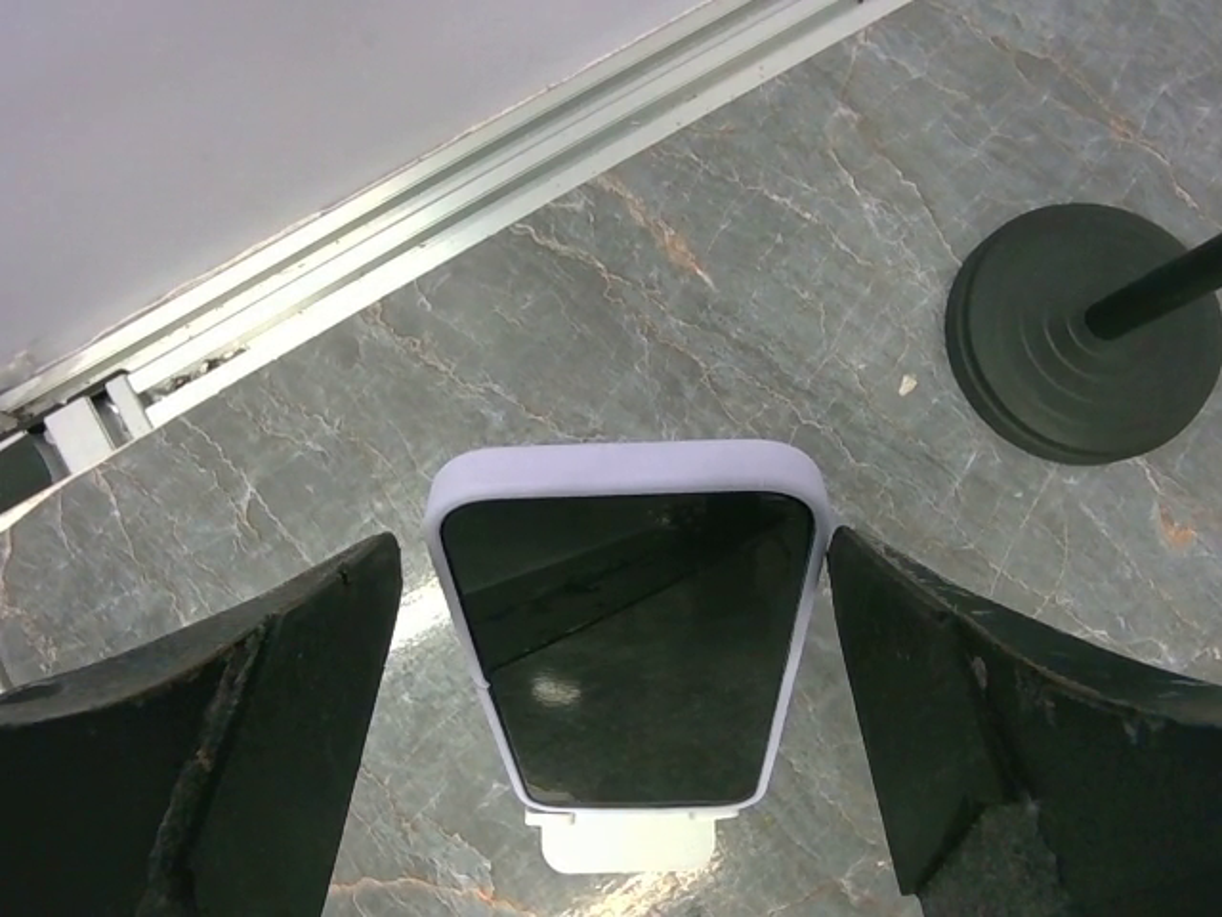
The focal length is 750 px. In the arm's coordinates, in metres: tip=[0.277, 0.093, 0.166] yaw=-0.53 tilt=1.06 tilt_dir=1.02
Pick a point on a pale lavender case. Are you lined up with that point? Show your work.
Pale lavender case: at (627, 640)
Where the gripper would land if lowered vertically: (613, 554)
Gap right in the picture ≈ 0.003 m
Gap up in the picture ≈ -0.018 m
Picture right, in the arm's axes = (cos(yaw), sin(yaw)) = (cos(-0.53), sin(-0.53)) = (0.863, -0.506)
Picture up, in the arm's axes = (-sin(yaw), cos(yaw)) = (0.506, 0.863)
Move = gap right × picture right + gap up × picture up = 0.003 × (0.863, -0.506) + (-0.018) × (0.506, 0.863) = (-0.007, -0.017) m
Target = tip + move = (0.277, 0.093) + (-0.007, -0.017) = (0.270, 0.076) m
Distance to move = √((-0.007)² + (-0.017)²) = 0.018 m
Lined up (within 0.02 m)? 0.018 < 0.02, so yes
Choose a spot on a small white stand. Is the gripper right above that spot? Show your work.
Small white stand: at (619, 841)
Where the gripper would land if lowered vertically: (613, 554)
Gap right in the picture ≈ 0.007 m
Gap up in the picture ≈ -0.099 m
Picture right, in the arm's axes = (cos(yaw), sin(yaw)) = (cos(-0.53), sin(-0.53)) = (0.863, -0.506)
Picture up, in the arm's axes = (-sin(yaw), cos(yaw)) = (0.506, 0.863)
Move = gap right × picture right + gap up × picture up = 0.007 × (0.863, -0.506) + (-0.099) × (0.506, 0.863) = (-0.044, -0.089) m
Target = tip + move = (0.277, 0.093) + (-0.044, -0.089) = (0.233, 0.004) m
Distance to move = √((-0.044)² + (-0.089)²) = 0.099 m
Lined up (within 0.02 m)? 0.099 ≥ 0.02, so no
